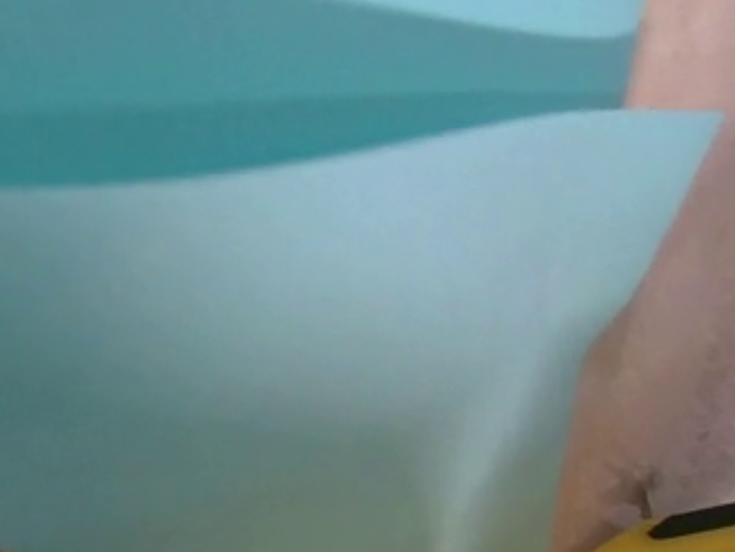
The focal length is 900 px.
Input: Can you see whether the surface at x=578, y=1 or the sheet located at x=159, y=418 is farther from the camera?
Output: the surface at x=578, y=1
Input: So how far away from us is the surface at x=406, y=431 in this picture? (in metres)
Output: 0.084 metres from the camera.
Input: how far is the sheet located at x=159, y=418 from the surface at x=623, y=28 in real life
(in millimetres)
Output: Around 60 millimetres, point to point.
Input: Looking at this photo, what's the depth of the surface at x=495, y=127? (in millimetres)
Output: 81 millimetres or so.
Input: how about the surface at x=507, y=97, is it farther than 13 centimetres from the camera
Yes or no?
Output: no
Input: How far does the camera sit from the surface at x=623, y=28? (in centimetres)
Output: 9.2 centimetres.
